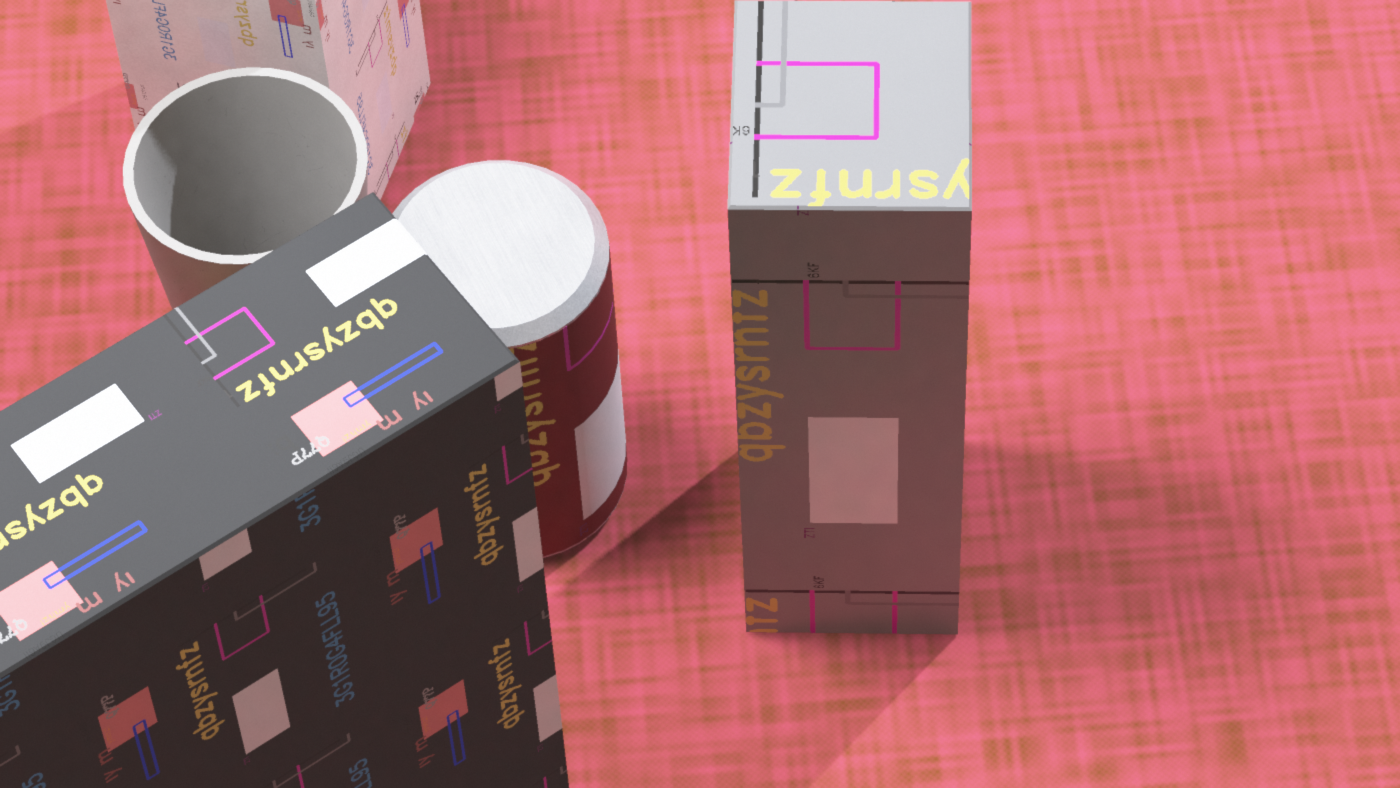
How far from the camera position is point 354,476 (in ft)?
3.27

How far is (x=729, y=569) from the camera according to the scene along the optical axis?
52.68 inches

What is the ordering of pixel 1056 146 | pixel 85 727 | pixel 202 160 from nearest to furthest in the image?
pixel 85 727 < pixel 202 160 < pixel 1056 146

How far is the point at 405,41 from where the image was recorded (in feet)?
4.61

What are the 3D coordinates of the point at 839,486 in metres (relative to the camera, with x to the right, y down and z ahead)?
(0.040, 0.026, 1.256)

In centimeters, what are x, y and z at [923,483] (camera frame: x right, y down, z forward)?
(6.3, 2.5, 125.3)

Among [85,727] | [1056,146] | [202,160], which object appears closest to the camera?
[85,727]

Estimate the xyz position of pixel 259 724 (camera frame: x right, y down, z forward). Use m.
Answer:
(-0.104, 0.078, 1.048)

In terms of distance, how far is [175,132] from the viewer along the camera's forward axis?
4.303ft

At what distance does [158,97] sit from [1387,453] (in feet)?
1.29

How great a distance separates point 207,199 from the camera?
4.397ft

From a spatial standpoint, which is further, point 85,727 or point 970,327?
point 970,327

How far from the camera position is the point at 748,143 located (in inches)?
45.57

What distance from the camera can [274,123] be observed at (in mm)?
1323

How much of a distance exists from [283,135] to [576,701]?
191 millimetres

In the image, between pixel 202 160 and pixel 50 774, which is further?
pixel 202 160

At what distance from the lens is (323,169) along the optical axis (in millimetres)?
1330

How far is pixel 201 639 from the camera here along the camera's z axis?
1.00m

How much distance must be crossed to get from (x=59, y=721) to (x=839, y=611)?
1.218 feet

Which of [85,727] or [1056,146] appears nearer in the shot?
[85,727]

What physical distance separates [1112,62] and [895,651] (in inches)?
9.20

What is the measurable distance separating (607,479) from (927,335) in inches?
6.63

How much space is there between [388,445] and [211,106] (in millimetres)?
341
